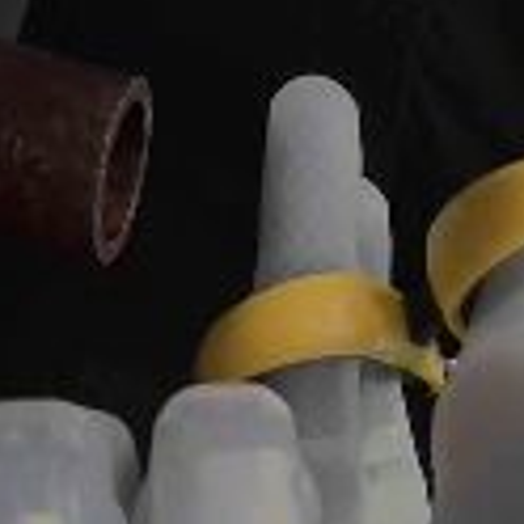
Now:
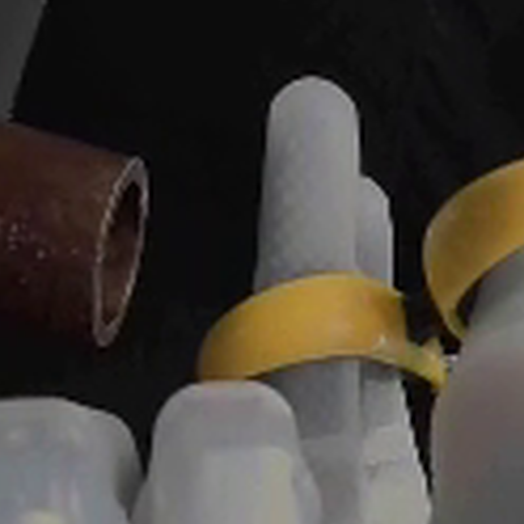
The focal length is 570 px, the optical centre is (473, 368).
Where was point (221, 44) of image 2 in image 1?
out of view
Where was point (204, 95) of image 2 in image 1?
[210, 35]
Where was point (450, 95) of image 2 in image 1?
[456, 41]
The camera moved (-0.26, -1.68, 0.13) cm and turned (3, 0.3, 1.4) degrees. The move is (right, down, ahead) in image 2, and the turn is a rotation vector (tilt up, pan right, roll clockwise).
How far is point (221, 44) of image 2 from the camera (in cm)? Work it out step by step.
Same point in image 1: out of view, so can't triangulate
Depth ≈ 58.7 cm
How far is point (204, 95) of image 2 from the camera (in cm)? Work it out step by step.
Same point in image 1: (210, 35)
Lens distortion: too large to triangulate
Depth ≈ 58.2 cm
